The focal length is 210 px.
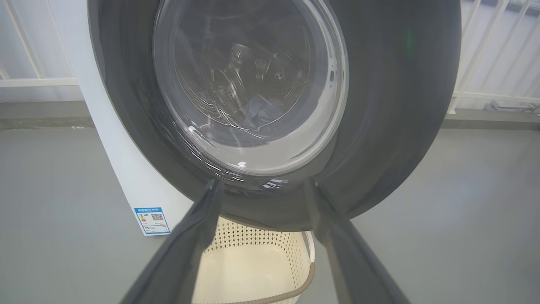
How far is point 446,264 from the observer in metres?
0.536

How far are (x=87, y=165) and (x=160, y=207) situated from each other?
49.0 centimetres

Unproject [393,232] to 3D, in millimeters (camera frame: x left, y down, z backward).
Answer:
(-384, 264, -631)

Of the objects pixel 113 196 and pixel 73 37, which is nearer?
pixel 73 37

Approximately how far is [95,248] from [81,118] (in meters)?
0.613

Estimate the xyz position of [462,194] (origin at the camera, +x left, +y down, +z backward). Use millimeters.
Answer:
(-767, 189, -791)

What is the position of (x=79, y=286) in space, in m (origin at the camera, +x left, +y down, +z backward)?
(0.443, 0.323, -0.448)

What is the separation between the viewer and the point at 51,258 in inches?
19.30

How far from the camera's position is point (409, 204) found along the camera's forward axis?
0.743m

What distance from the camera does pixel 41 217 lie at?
0.576m

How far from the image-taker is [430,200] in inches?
29.92

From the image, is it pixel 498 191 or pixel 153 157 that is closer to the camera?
pixel 153 157

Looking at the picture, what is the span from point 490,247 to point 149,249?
0.988 meters

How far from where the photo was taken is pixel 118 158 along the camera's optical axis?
420mm

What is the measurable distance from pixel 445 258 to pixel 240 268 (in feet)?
1.861

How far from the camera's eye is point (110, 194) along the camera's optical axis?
0.672 m

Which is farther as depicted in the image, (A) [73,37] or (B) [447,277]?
(B) [447,277]

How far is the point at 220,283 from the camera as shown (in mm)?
487

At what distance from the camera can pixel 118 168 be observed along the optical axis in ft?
1.420

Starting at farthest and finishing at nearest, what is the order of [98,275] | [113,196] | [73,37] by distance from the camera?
[113,196] → [98,275] → [73,37]

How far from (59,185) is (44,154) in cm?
21.7

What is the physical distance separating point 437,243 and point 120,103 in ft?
2.871

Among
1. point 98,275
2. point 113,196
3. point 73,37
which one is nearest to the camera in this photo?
point 73,37
